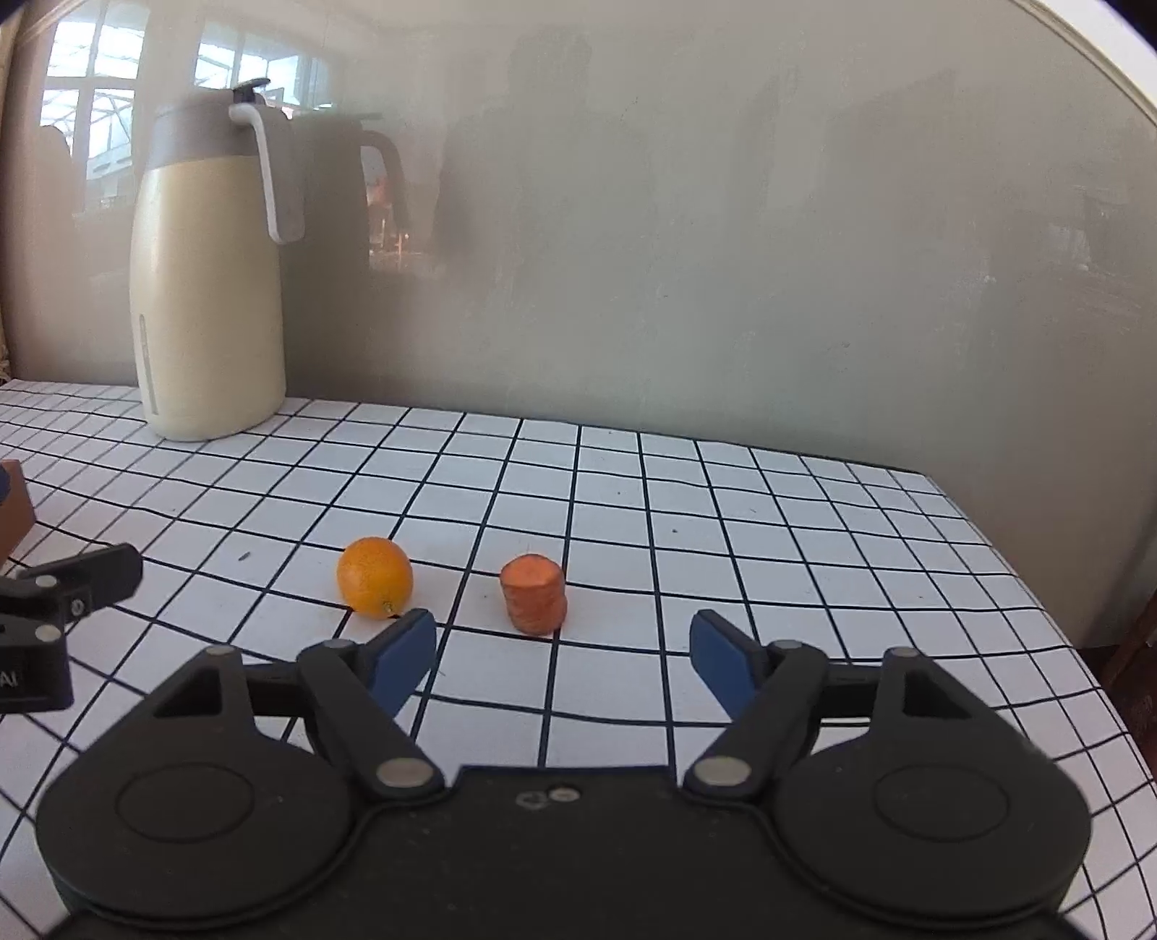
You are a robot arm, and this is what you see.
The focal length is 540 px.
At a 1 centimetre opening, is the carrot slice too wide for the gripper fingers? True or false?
true
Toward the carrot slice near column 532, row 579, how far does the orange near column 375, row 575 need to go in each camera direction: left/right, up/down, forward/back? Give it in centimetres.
right: 6.5 centimetres, down: 0.2 centimetres, forward: 1.2 centimetres
